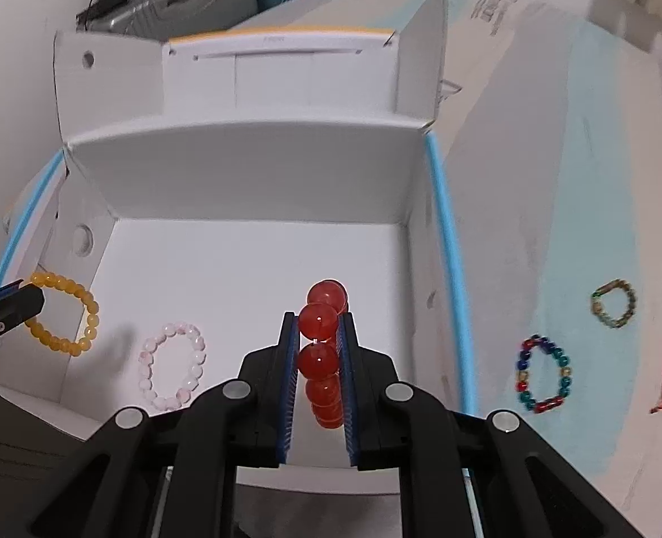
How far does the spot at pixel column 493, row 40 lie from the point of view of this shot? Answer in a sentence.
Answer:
Measured from the camera, the spot at pixel column 493, row 40 is 57.7 cm away.
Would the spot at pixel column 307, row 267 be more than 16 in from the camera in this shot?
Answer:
no
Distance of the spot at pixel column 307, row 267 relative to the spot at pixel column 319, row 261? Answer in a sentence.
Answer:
Between the spot at pixel column 319, row 261 and the spot at pixel column 307, row 267, the distance is 1.2 cm.
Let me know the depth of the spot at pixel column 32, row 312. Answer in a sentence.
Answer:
The spot at pixel column 32, row 312 is at a depth of 14.6 cm.
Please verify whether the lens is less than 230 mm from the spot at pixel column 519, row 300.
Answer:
no
